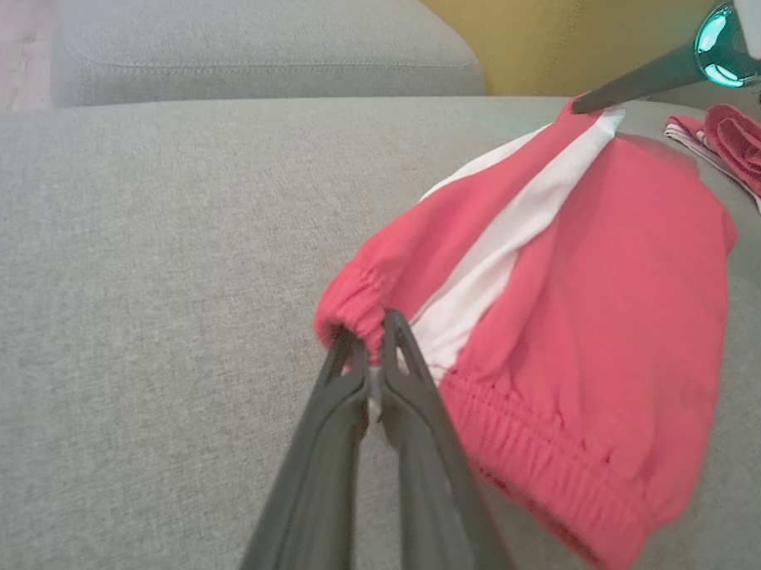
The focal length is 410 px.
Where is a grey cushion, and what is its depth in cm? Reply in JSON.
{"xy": [173, 33], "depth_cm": 43.2}
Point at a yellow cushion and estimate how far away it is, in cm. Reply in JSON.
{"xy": [563, 27], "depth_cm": 55.5}
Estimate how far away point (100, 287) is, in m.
0.180
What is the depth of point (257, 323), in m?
0.181
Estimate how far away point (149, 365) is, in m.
0.161
